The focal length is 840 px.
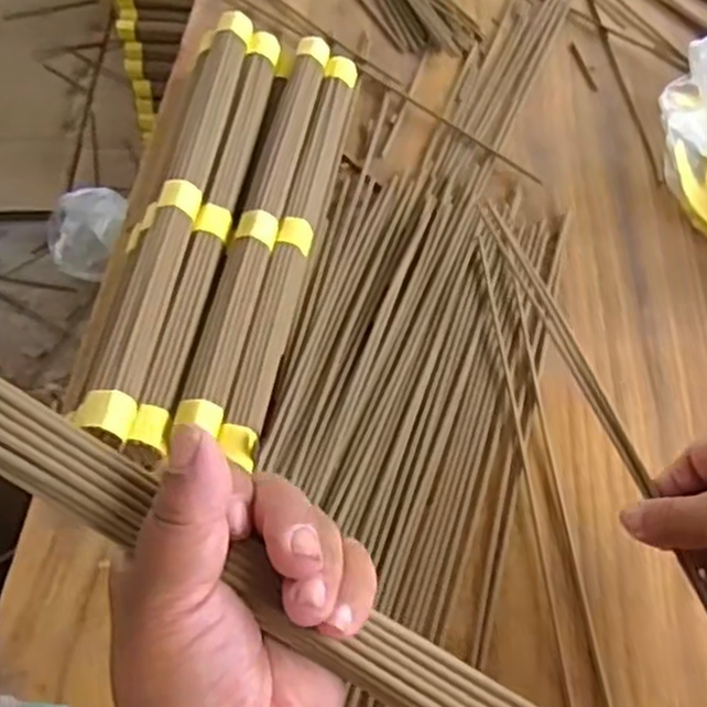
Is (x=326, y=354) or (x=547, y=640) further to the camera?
(x=326, y=354)

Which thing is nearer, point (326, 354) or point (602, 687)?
point (602, 687)

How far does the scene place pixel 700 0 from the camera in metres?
0.660

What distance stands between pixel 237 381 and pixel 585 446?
187 mm

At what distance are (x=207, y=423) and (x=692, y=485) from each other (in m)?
0.233

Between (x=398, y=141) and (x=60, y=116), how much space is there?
0.839m

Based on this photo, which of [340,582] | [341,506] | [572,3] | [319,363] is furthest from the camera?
[572,3]

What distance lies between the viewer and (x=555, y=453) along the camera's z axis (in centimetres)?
43.4

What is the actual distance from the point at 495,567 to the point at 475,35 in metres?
0.419

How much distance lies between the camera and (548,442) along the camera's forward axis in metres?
0.439

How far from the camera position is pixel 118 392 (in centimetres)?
40.4

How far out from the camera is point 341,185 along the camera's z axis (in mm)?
555

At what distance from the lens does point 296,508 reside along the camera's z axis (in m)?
0.254

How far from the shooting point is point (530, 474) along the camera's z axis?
42.7 centimetres

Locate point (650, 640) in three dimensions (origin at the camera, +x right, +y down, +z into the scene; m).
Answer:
(0.140, 0.136, 0.374)

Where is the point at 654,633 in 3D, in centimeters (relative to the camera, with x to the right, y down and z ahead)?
(14.3, 13.3, 37.6)

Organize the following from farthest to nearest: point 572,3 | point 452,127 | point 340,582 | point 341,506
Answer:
point 572,3 > point 452,127 > point 341,506 > point 340,582

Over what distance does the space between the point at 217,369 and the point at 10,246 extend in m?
0.797

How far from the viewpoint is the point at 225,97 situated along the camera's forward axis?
0.548 m

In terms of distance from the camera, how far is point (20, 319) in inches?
42.06

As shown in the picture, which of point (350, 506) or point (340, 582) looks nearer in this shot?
point (340, 582)

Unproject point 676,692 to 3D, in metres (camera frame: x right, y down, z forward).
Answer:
(0.148, 0.155, 0.359)

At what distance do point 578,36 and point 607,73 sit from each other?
0.144 feet
